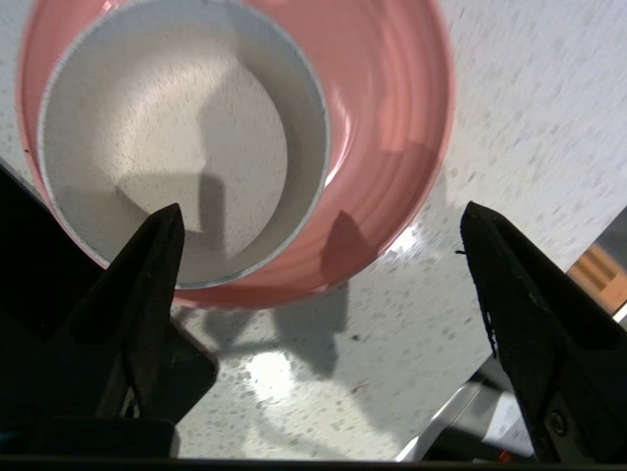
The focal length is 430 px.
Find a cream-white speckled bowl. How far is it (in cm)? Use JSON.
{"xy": [183, 110], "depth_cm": 20.9}
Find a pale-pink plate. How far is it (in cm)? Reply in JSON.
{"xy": [372, 41], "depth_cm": 20.1}
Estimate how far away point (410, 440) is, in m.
0.22
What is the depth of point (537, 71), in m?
0.21
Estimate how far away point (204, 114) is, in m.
0.21
